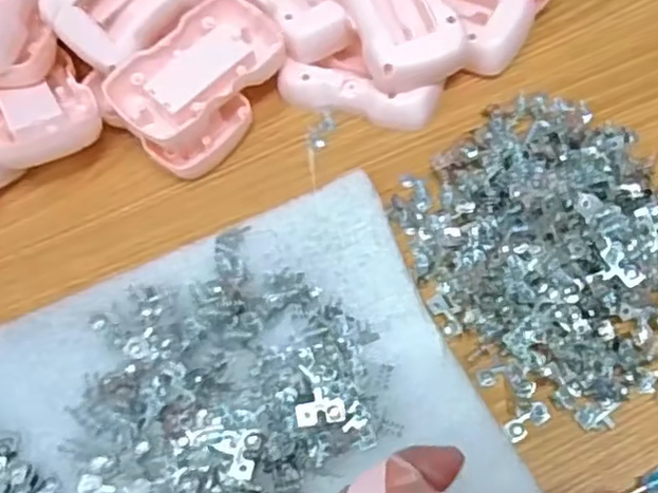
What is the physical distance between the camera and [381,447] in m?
0.29

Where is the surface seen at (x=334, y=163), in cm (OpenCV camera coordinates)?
(0.4, -4.3, 38.1)

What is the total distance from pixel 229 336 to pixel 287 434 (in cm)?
5.4

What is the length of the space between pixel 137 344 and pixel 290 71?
0.16 meters

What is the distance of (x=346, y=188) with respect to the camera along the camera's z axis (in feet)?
1.19

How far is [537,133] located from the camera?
13.97 inches

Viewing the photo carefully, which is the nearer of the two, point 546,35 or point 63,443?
point 63,443

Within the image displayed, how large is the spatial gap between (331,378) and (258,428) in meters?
0.04

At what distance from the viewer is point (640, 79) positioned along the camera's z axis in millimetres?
379

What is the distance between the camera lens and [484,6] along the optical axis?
39.4 cm

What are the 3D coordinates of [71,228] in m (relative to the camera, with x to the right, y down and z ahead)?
(-0.130, -0.008, 0.390)

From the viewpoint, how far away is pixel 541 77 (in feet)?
1.26

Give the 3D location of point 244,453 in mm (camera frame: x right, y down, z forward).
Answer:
(-34, 85, 296)

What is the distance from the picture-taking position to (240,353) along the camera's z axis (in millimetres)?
322

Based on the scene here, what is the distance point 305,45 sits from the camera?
391mm

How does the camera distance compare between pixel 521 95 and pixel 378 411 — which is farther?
pixel 521 95

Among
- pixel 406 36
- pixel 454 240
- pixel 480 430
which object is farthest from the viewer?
pixel 406 36

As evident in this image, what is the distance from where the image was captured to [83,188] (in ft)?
1.31

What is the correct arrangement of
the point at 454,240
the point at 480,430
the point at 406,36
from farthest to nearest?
the point at 406,36 > the point at 454,240 > the point at 480,430

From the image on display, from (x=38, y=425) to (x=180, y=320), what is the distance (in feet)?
0.24

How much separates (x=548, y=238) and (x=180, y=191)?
7.58 inches

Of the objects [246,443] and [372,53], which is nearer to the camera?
[246,443]
